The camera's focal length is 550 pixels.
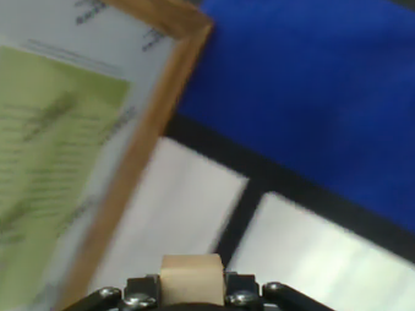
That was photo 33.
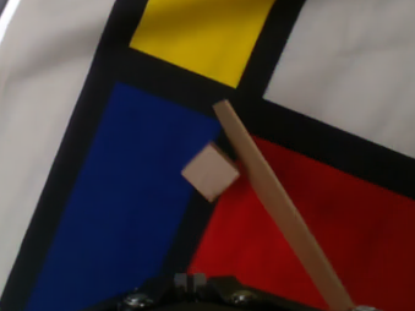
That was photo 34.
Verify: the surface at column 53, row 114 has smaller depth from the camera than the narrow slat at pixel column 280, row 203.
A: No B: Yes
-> A
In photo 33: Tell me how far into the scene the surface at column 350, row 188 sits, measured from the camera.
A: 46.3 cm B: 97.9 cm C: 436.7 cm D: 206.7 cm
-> A
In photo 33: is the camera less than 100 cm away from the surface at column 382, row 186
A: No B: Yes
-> B
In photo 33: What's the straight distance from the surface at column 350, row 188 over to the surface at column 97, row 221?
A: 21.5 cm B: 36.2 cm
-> A
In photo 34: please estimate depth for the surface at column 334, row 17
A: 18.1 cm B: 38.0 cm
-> B
